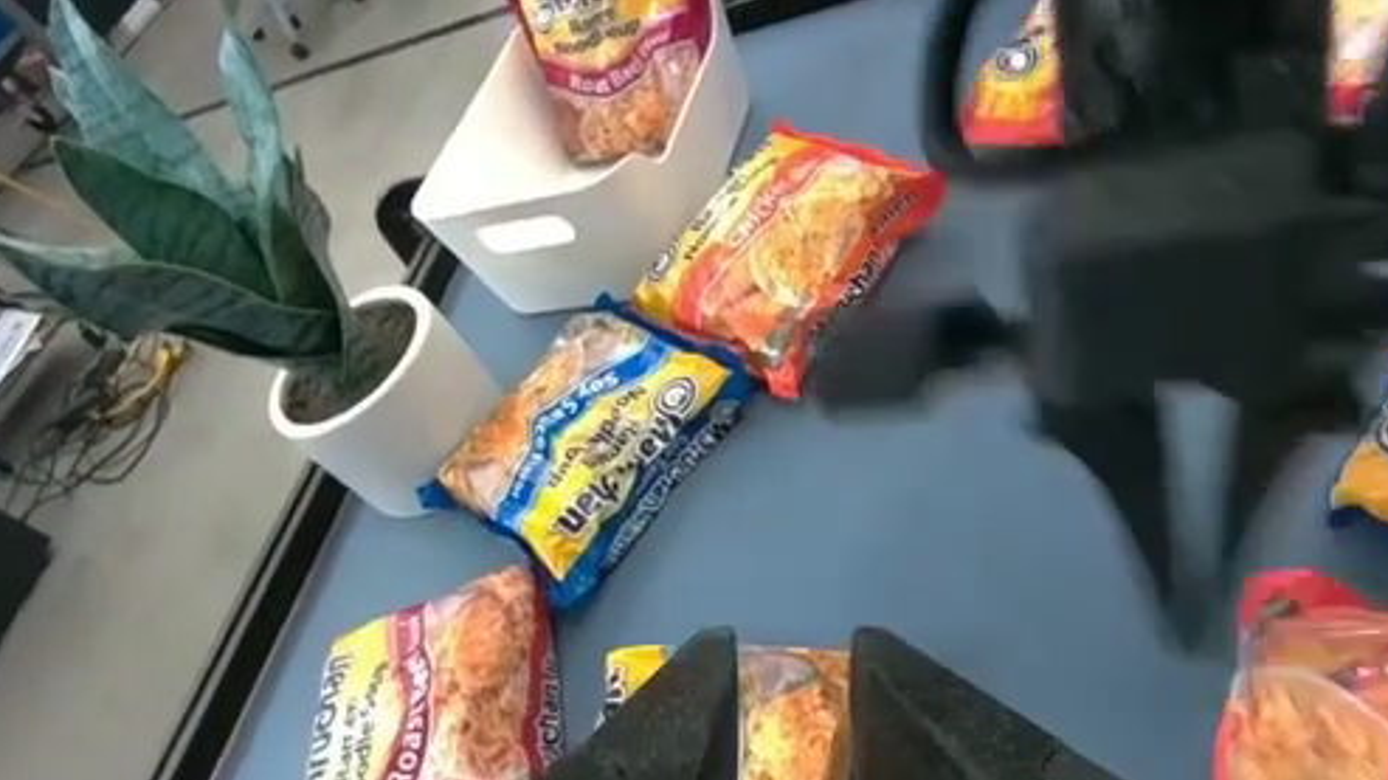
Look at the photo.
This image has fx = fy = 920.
Determine the physical width of the blue-and-yellow crinkly ramen packet @ (570, 466). I need it in m. Tell me briefly.
Just about 0.113m.

